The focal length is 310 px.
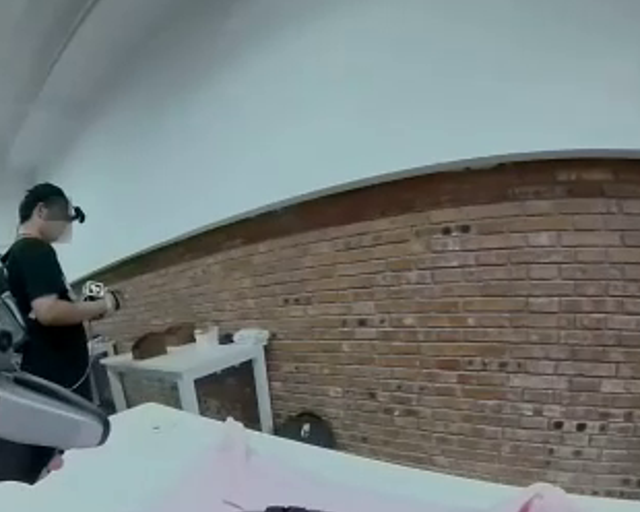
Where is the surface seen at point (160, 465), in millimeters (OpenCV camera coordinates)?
(-248, 309, 364)

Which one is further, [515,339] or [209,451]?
[515,339]

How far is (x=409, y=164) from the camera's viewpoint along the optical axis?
1204 mm

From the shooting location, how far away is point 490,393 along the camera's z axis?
110.1 centimetres

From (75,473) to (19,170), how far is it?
15.121ft

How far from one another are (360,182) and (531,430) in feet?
3.97

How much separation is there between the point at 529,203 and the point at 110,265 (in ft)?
8.93

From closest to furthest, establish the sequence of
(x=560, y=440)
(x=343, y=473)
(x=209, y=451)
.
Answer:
(x=343, y=473), (x=209, y=451), (x=560, y=440)

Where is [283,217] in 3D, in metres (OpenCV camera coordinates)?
(-0.177, -0.194, 1.605)

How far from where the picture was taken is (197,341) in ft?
5.50

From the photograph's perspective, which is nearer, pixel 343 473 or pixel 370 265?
pixel 343 473

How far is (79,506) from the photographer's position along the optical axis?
0.24 meters

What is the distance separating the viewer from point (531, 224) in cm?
110.3

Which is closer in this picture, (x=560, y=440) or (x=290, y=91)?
(x=560, y=440)

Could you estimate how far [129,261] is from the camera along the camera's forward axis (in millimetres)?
2313

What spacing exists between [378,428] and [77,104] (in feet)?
12.02

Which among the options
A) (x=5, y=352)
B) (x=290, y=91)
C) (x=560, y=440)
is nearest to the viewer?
(x=5, y=352)

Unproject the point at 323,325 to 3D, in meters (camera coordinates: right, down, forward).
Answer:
(0.018, 0.326, 1.473)

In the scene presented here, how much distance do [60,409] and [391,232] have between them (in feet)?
4.29

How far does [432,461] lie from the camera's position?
3.829ft

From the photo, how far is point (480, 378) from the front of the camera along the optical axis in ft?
3.70

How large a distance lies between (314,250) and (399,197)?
0.45 meters

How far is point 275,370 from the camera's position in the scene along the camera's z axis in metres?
1.58
